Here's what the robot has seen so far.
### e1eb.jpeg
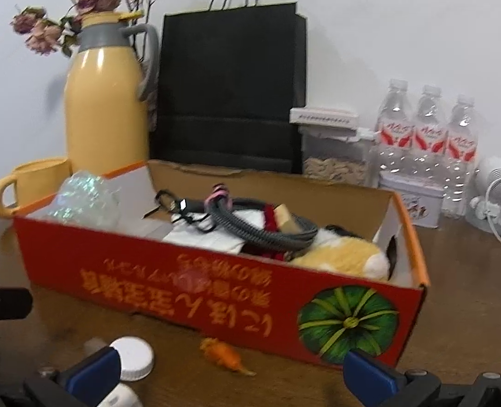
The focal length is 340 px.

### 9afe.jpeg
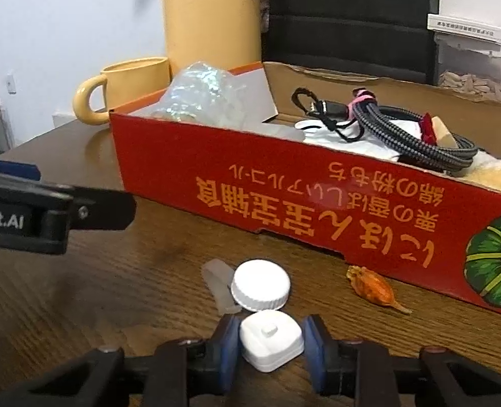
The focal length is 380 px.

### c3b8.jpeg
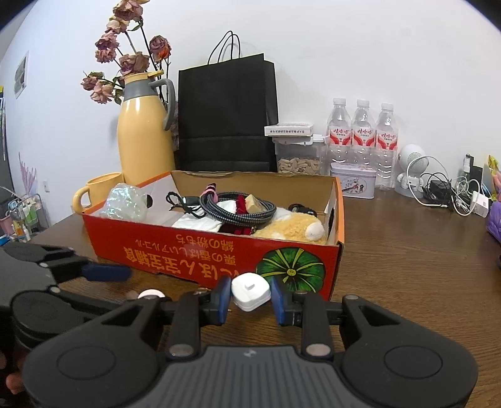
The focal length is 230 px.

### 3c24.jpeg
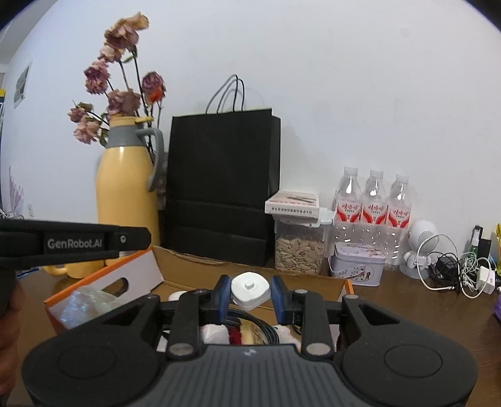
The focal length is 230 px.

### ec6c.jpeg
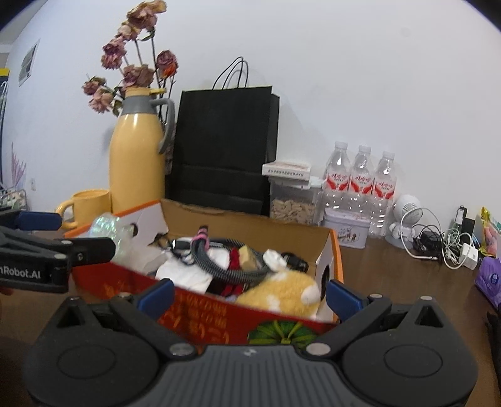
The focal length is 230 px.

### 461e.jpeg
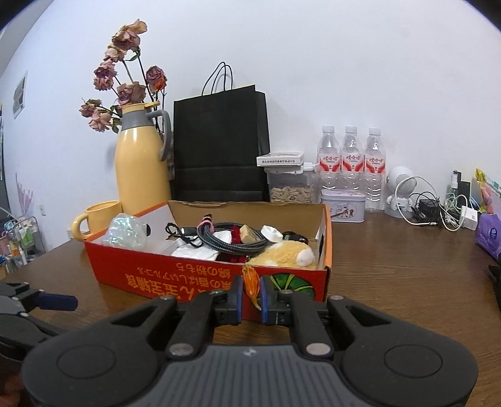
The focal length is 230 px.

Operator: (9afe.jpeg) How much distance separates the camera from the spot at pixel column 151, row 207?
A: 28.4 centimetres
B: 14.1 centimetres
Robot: A
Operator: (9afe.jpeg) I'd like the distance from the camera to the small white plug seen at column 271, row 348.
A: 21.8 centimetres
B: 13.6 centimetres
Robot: B
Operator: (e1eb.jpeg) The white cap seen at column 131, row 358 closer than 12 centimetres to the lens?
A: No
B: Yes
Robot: A
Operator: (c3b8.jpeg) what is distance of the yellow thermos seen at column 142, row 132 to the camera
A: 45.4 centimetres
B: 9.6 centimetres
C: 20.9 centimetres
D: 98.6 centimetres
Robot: A
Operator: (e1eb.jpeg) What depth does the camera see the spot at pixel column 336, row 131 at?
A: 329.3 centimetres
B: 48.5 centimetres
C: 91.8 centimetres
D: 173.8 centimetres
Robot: B
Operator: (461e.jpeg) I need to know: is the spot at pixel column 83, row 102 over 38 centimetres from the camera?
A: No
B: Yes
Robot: B
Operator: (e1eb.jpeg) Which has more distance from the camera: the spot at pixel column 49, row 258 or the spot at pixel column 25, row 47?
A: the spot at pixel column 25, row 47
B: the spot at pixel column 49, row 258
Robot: A
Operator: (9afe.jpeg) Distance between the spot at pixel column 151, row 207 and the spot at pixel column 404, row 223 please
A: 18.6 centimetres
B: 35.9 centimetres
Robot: A
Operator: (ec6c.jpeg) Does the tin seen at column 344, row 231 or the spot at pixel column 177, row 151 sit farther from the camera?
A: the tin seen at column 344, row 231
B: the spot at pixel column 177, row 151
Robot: B
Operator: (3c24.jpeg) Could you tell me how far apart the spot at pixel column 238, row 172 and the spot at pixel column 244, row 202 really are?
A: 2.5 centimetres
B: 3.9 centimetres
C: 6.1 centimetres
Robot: C
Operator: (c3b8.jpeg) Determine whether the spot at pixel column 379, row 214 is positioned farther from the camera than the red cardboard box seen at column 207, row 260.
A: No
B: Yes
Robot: B
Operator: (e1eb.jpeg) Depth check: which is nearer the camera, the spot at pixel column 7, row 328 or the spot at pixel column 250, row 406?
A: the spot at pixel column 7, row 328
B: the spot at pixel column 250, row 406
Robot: B
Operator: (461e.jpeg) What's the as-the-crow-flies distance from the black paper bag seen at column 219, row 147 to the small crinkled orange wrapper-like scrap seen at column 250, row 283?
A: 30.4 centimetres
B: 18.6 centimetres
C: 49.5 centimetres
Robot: C
